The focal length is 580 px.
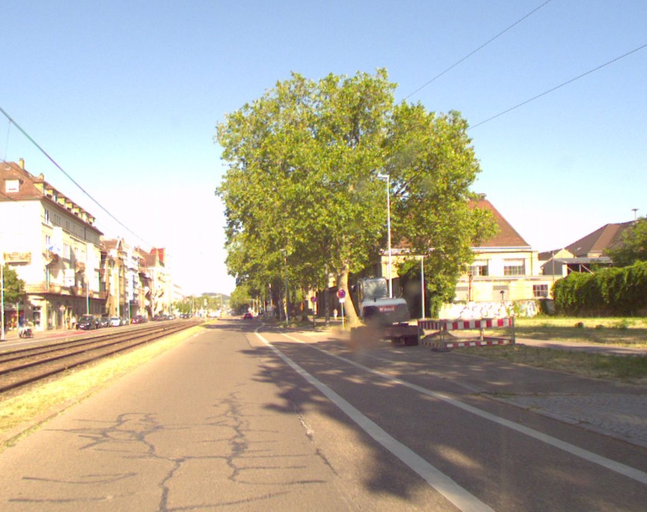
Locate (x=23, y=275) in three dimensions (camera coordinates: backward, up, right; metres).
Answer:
(-63.03, -2.12, -35.26)

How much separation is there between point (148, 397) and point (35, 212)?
205ft

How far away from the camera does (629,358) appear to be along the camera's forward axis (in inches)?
592

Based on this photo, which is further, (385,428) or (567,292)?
(567,292)

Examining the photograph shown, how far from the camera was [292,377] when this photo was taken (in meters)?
13.7

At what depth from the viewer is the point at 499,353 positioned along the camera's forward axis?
60.9ft

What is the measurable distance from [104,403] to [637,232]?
2343 inches

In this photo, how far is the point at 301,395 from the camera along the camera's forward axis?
10.6 metres

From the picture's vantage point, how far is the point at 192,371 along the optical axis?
47.5ft

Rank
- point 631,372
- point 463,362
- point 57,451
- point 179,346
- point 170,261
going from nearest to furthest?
1. point 57,451
2. point 631,372
3. point 463,362
4. point 179,346
5. point 170,261

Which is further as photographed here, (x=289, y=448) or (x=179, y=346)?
(x=179, y=346)

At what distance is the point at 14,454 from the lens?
18.6ft

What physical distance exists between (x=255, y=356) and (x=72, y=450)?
14.0 meters

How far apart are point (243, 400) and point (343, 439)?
3.29 m

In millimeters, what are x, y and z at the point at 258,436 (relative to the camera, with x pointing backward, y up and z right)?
(-6997, -2193, -833)

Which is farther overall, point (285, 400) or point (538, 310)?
point (538, 310)

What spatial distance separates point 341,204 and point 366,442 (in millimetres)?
28040

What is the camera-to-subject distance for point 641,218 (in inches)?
2407

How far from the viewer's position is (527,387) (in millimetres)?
12255

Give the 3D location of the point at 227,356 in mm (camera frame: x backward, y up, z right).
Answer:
(-20072, -3496, -3492)

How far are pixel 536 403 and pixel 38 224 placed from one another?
65.1 meters

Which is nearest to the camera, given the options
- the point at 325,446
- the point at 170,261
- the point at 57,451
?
the point at 57,451

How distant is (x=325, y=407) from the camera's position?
9199 millimetres
